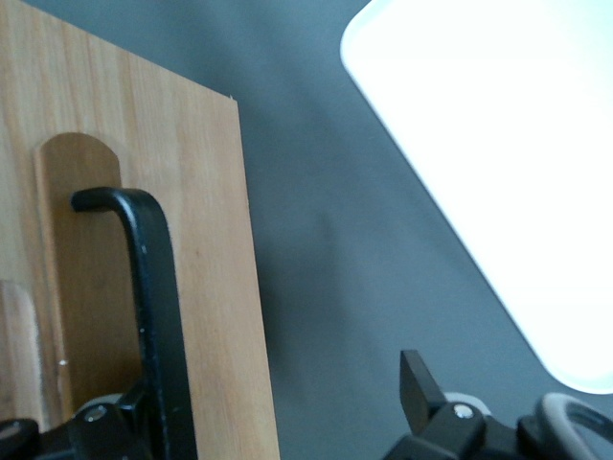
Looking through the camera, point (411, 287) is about 14 inches away.
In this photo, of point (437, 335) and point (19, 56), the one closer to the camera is point (19, 56).
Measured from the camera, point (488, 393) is 13 inches away.
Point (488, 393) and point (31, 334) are 13 inches apart.
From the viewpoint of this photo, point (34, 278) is 5 inches away.
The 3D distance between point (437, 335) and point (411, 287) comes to 2 inches.
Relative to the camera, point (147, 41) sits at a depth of 19 inches.
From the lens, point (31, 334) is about 5 inches away.
